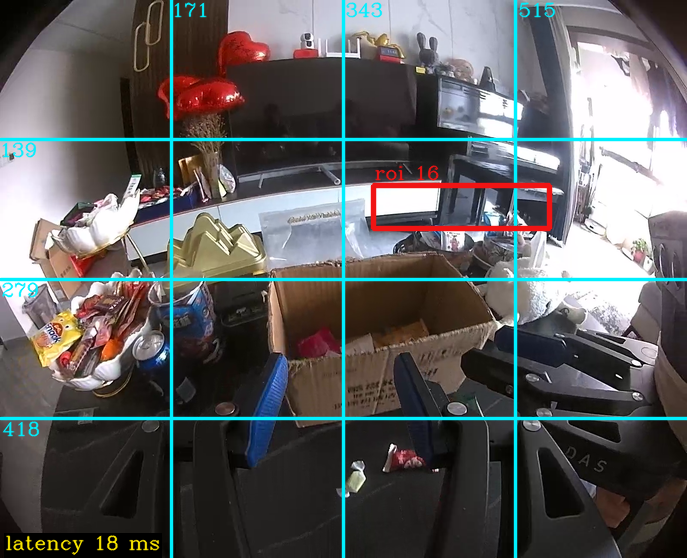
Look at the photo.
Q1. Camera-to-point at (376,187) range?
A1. 138.5 cm

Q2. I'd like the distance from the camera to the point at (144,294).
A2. 33.4 cm

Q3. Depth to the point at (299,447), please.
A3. 28.8 cm

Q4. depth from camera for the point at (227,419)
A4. 7.2 cm

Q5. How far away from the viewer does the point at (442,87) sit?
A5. 120.9 cm

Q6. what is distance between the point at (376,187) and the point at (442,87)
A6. 86.0 cm

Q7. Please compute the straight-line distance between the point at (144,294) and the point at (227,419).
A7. 38.0 cm

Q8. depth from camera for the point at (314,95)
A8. 122.6 cm

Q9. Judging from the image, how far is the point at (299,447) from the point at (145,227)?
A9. 140.4 cm

